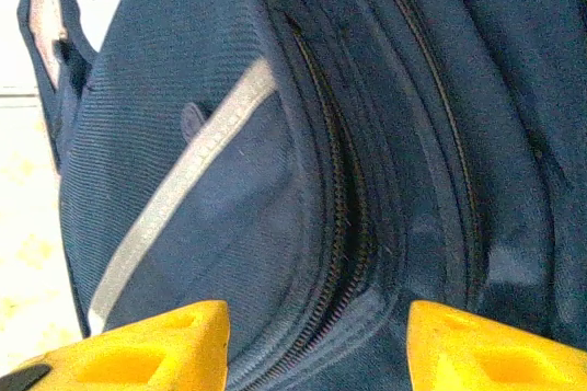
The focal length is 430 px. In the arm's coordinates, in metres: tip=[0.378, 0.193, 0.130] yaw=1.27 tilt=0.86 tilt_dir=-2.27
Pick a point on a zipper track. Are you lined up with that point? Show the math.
Zipper track: at (413, 16)
Spot straight below the gripper: (378, 292)
Gap right in the picture ≈ 0.003 m
Gap up in the picture ≈ 0.067 m
Picture right, in the arm's axes = (cos(yaw), sin(yaw)) = (cos(1.27), sin(1.27)) = (0.296, 0.955)
Picture up, in the arm's axes = (-sin(yaw), cos(yaw)) = (-0.955, 0.296)
Move = gap right × picture right + gap up × picture up = 0.003 × (0.296, 0.955) + 0.067 × (-0.955, 0.296) = (-0.063, 0.023) m
Goal = tip + move = (0.378, 0.193) + (-0.063, 0.023) = (0.315, 0.216) m
Length of the move = √((-0.063)² + 0.023²) = 0.067 m
Lined up (within 0.02 m)? 0.067 ≥ 0.02, so no
